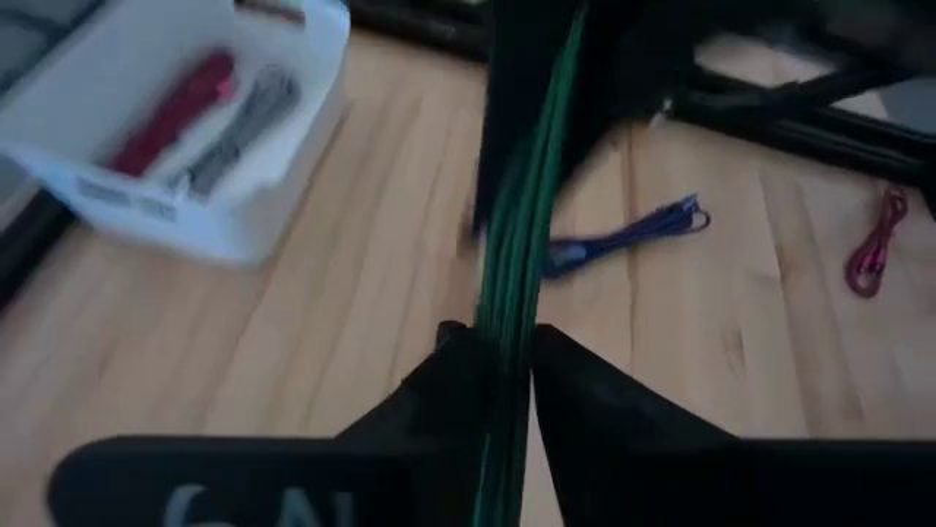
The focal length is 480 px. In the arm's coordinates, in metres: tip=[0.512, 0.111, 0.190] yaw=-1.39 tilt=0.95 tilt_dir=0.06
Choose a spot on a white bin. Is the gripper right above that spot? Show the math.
White bin: pixel (85, 100)
Spot straight below the gripper: (514, 350)
Error right in the image ~ -0.228 m
Error up in the image ~ 0.198 m
Image right, in the arm's axes = (cos(yaw), sin(yaw)) = (cos(-1.39), sin(-1.39)) = (0.180, -0.984)
Image up, in the arm's axes = (-sin(yaw), cos(yaw)) = (0.984, 0.180)
Move = error right * image right + error up * image up = -0.228 * (0.180, -0.984) + 0.198 * (0.984, 0.180) = (0.154, 0.260) m
New position = tip + move = (0.512, 0.111) + (0.154, 0.260) = (0.666, 0.371) m
Length of the move = sqrt(0.154**2 + 0.260**2) = 0.302 m
Lined up (within 0.02 m)? 0.302 >= 0.02, so no
